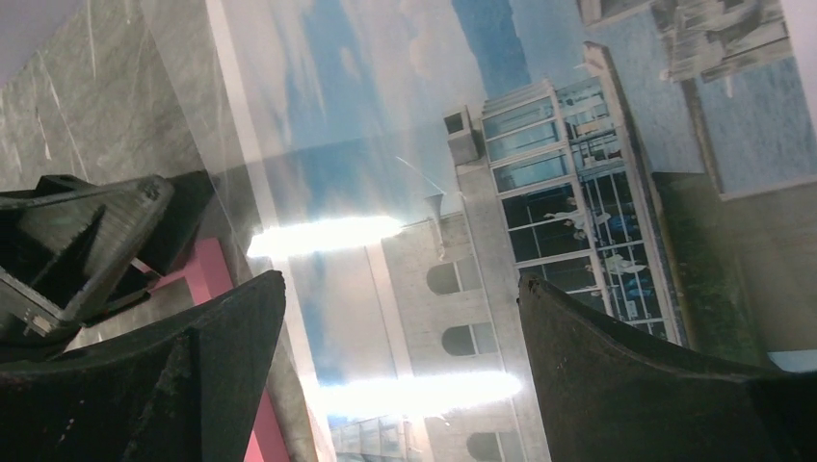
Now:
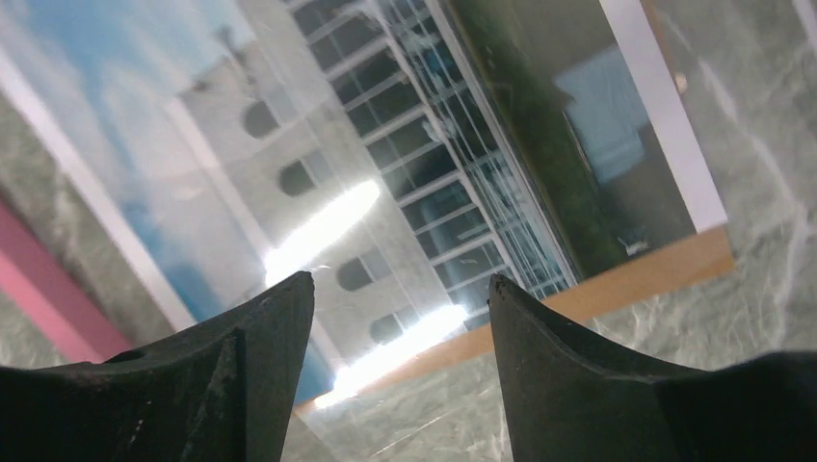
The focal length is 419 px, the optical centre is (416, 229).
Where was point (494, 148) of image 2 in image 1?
hidden
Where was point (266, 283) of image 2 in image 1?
[400, 417]
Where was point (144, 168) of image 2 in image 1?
[330, 281]
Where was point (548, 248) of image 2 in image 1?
out of view
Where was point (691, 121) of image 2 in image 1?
out of view
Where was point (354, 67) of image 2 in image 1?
[546, 264]
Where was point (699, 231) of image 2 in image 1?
out of view
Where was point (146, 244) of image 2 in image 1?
[310, 341]
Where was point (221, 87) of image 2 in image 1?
[418, 240]
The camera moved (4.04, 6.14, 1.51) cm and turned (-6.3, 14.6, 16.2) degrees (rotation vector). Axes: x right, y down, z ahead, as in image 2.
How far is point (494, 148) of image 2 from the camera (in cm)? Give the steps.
Same point in image 1: hidden, so can't triangulate
Depth ~ 20.3 cm
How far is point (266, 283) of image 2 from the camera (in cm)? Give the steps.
Same point in image 1: (400, 417)
Lens distortion: small
Without the rotation = (400, 417) rotated by (6.3, -14.6, -16.2) degrees = (341, 381)
Disparity in y = 381 - 283 = 98 px
Pixels from centre = 381 - 229 = 152 px
Depth = (focal length * move down - pixels from centre * move ahead) / disparity = (419 * 6.14 - 152 * 1.51) / 98 = (2572.66 - 229.52) / 98 = 2343.14 / 98 = 23.9 cm
